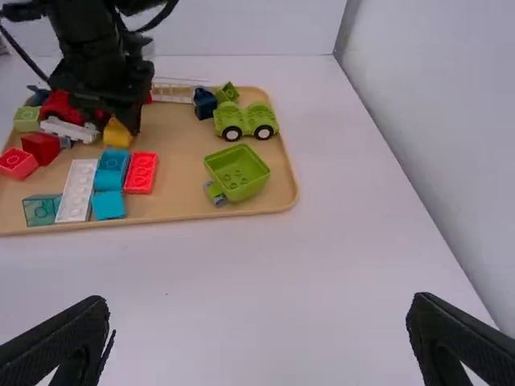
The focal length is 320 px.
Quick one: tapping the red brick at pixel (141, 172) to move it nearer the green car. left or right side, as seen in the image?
left
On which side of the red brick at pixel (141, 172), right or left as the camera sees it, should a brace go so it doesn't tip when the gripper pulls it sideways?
right
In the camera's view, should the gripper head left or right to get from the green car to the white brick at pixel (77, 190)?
left
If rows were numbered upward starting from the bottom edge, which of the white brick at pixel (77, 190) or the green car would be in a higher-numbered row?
the green car
